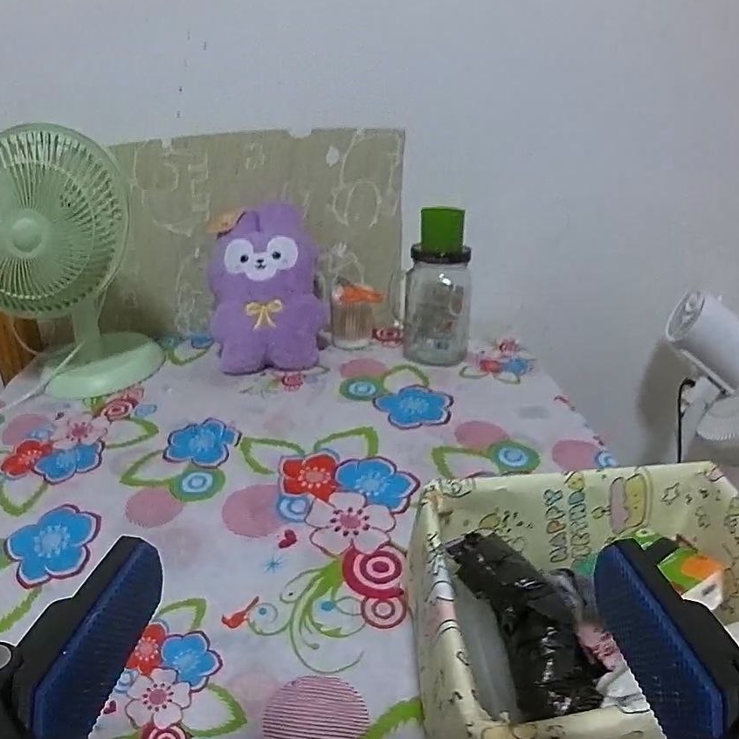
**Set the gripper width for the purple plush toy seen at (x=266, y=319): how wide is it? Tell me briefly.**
Looks like 124 millimeters.

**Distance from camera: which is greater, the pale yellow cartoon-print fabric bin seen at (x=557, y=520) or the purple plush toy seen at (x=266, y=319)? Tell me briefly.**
Looks like the purple plush toy.

